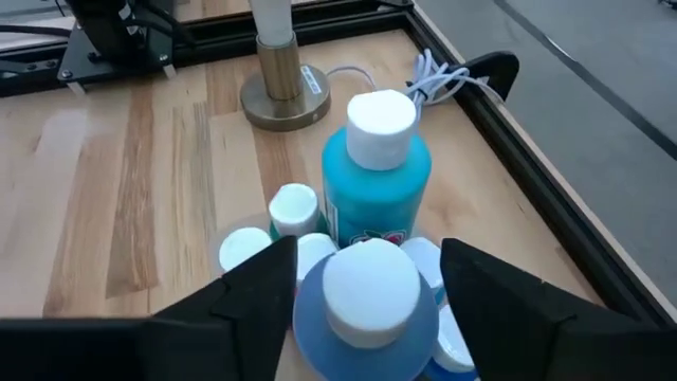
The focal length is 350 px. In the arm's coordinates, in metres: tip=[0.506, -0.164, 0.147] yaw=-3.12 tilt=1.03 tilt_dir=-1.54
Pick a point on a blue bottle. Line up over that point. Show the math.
Blue bottle: pixel (364, 311)
Going straight down, the gripper lands at: (372, 251)
Error right in the picture ~ -0.003 m
Error up in the picture ~ -0.021 m
Picture right, in the arm's axes = (cos(yaw), sin(yaw)) = (cos(-3.12), sin(-3.12)) = (-1.000, -0.022)
Picture up, in the arm's axes = (-sin(yaw), cos(yaw)) = (0.022, -1.000)
Move = error right * picture right + error up * picture up = -0.003 * (-1.000, -0.022) + (-0.021) * (0.022, -1.000) = (0.003, 0.021) m
Goal = tip + move = (0.506, -0.164) + (0.003, 0.021) = (0.509, -0.143) m
Length of the move = sqrt(0.003**2 + 0.021**2) = 0.021 m
Lined up before moving (within 0.02 m)? 0.021 >= 0.02, so no
